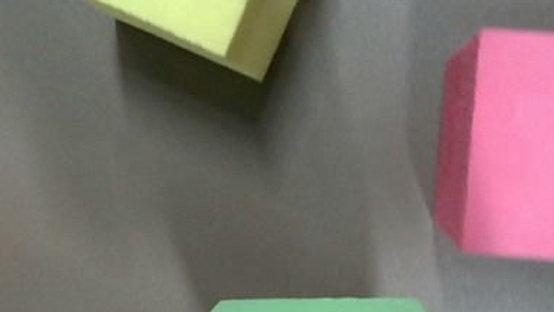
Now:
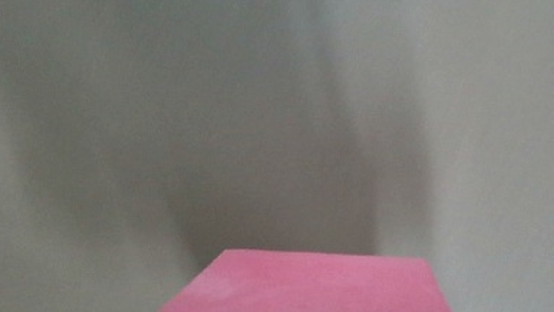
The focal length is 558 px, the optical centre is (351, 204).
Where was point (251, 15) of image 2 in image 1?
[367, 250]
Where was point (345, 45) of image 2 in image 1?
[454, 271]
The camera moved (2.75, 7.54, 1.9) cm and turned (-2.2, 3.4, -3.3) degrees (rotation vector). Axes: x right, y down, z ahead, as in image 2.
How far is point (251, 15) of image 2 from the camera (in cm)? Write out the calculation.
Same point in image 1: (367, 250)
Lens distortion: small
With the camera's turn undone = (367, 250) rotated by (2.2, -3.4, 3.3) degrees = (332, 228)
Disparity in y = 228 − 15 = 213 px
Pixels from centre = 228 − 204 = 24 px
Depth = (focal length × move down − pixels from centre × move ahead) / disparity = (558 × 7.54 − 24 × 1.9) / 213 = (4207.32 − 45.6) / 213 = 4161.72 / 213 = 19.5 cm
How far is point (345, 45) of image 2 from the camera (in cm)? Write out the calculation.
Same point in image 1: (454, 271)
Lens distortion: small
With the camera's turn undone = (454, 271) rotated by (2.2, -3.4, 3.3) degrees = (416, 254)
Disparity in y = 254 − 45 = 209 px
Pixels from centre = 254 − 204 = 50 px
Depth = (focal length × move down − pixels from centre × move ahead) / disparity = (558 × 7.54 − 50 × 1.9) / 209 = (4207.32 − 95) / 209 = 4112.32 / 209 = 19.7 cm
